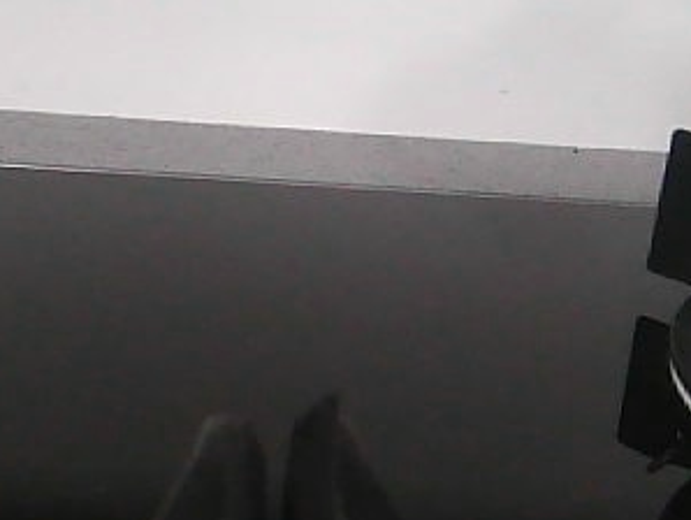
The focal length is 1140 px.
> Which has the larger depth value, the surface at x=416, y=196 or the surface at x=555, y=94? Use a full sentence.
From the camera's viewpoint, the farther of the surface at x=416, y=196 and the surface at x=555, y=94 is the surface at x=555, y=94.
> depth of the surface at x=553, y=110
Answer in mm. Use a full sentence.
The camera is separated from the surface at x=553, y=110 by 564 millimetres.
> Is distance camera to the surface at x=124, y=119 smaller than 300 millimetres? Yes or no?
no
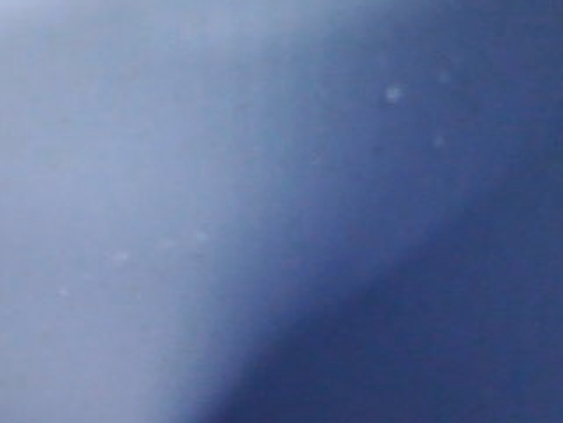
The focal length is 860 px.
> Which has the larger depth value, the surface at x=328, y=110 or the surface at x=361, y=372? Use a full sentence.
From the camera's viewpoint, the farther of the surface at x=328, y=110 and the surface at x=361, y=372 is the surface at x=361, y=372.
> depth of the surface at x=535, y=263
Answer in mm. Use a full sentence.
The camera is separated from the surface at x=535, y=263 by 92 millimetres.
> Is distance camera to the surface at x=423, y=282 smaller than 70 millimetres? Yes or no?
no
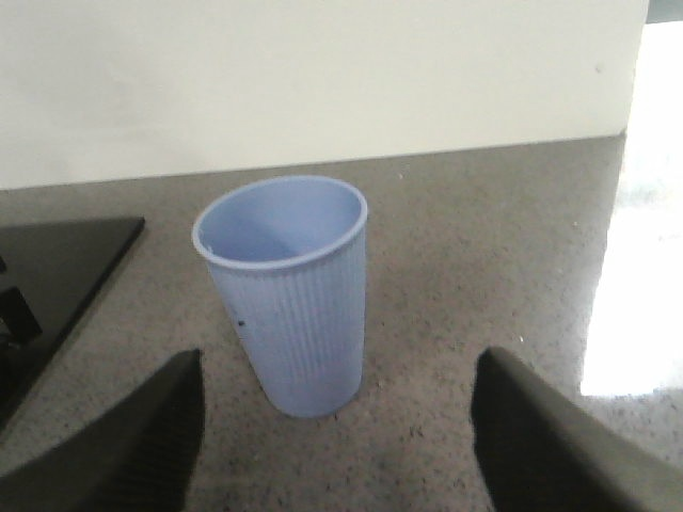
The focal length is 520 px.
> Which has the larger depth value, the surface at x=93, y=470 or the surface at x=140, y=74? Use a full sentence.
From the camera's viewpoint, the farther of the surface at x=93, y=470 and the surface at x=140, y=74 is the surface at x=140, y=74.
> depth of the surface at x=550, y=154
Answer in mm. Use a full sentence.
The camera is separated from the surface at x=550, y=154 by 501 millimetres.
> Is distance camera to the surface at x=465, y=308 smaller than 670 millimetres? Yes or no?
yes
